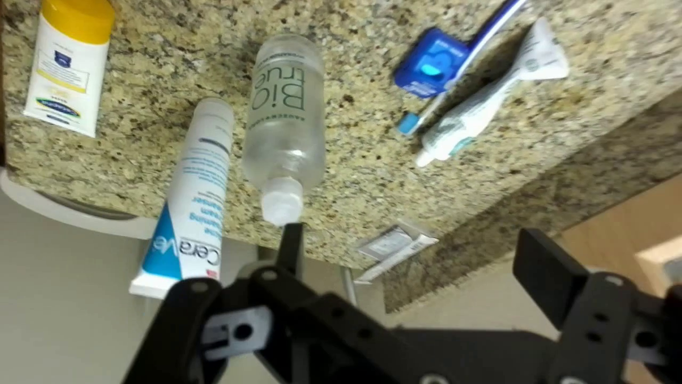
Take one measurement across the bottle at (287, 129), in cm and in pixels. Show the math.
True size ≈ 5.7 cm
Edges: (246, 129), (324, 129)
Apparent size = 324 - 246 = 78 px
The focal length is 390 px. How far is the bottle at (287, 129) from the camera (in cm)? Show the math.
Depth = focal length · true size / apparent size = 390 · 5.7 / 78 = 28.5 cm
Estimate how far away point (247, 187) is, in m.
0.495
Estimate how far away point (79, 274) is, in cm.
138.3
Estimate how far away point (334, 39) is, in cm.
33.4
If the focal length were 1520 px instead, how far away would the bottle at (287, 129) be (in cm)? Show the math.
Depth = focal length · true size / apparent size = 1520 · 5.7 / 78 = 111.1 cm
